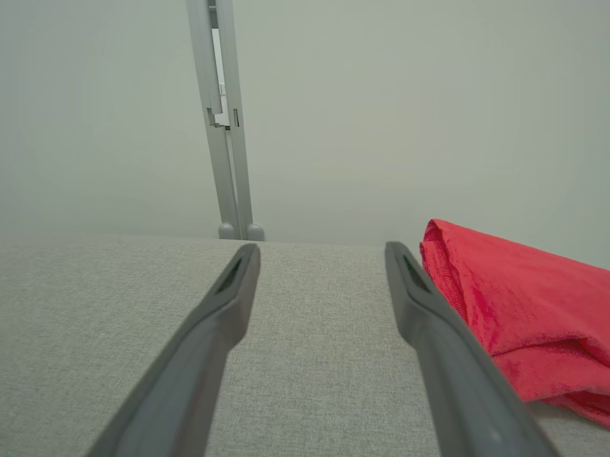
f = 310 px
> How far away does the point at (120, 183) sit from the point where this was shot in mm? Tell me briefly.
Roughly 761 millimetres from the viewpoint.
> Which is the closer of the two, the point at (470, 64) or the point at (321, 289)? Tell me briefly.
Looks like the point at (321, 289).
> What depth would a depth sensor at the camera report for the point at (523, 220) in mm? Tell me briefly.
Maybe 689 millimetres.
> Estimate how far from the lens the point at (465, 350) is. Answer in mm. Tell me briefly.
Depth: 68 millimetres.
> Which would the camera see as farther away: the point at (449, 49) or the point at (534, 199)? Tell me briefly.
The point at (534, 199), I'd say.
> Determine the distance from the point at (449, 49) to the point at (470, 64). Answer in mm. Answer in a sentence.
The distance is about 49 millimetres.
